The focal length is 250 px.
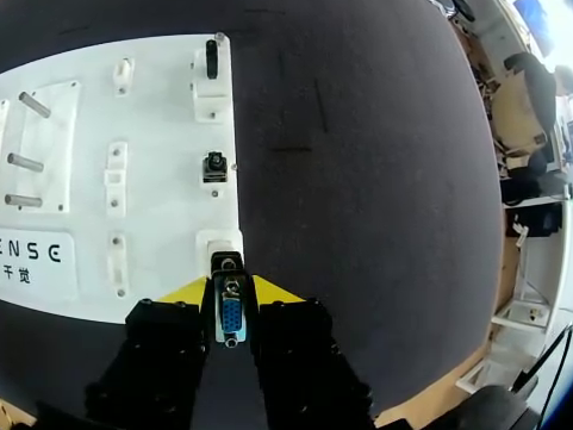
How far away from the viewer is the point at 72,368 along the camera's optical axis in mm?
143

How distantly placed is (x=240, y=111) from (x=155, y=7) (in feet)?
0.52

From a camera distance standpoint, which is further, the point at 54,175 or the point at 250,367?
the point at 250,367

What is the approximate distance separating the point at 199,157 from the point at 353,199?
139 millimetres

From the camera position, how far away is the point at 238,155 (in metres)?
0.20

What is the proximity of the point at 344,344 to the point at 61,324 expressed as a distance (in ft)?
0.89

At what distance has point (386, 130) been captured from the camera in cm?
24.3

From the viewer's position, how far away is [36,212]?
13.3 centimetres

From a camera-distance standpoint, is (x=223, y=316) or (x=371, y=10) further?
(x=371, y=10)

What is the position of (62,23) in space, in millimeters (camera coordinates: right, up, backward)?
(-242, 215, -131)

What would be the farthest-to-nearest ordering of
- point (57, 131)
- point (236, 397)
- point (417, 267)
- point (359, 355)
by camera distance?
1. point (417, 267)
2. point (359, 355)
3. point (236, 397)
4. point (57, 131)

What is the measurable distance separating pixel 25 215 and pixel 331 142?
0.943ft

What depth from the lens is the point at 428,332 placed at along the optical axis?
27.0 cm

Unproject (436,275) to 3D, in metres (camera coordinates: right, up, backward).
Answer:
(0.189, -0.078, -0.268)

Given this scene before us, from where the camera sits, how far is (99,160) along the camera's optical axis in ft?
0.51

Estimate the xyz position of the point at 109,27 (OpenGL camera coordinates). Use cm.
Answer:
(-17.2, 19.0, -15.4)

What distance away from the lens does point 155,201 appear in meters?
0.17

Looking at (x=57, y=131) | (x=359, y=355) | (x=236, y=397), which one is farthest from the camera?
(x=359, y=355)

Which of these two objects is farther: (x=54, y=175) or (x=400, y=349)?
(x=400, y=349)

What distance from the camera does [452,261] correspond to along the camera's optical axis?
27.8 centimetres

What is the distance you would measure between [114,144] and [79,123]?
44 millimetres

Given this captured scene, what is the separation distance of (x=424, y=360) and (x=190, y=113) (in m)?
0.41

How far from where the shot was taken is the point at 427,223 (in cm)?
25.9
